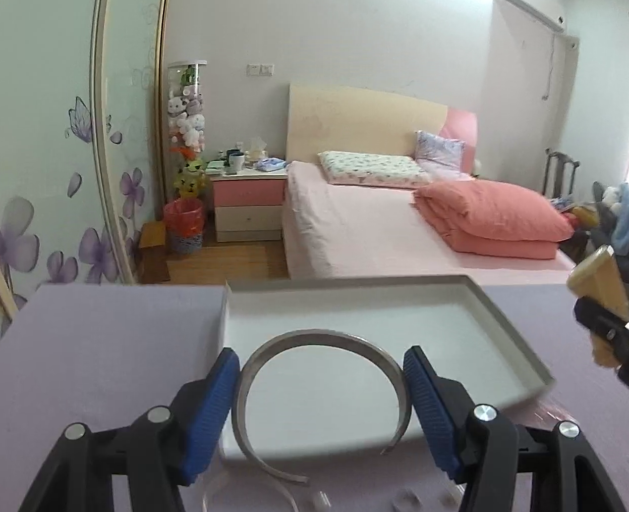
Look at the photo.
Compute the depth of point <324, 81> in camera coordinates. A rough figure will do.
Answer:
Maybe 1.90 m.
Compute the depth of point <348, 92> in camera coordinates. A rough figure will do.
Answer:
Maybe 1.91 m.
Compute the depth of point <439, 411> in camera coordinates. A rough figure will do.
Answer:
Maybe 0.07 m.
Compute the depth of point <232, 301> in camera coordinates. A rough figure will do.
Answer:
Maybe 0.35 m.
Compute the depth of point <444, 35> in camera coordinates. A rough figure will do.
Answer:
Maybe 1.78 m.
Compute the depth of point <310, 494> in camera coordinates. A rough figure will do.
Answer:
Maybe 0.18 m.
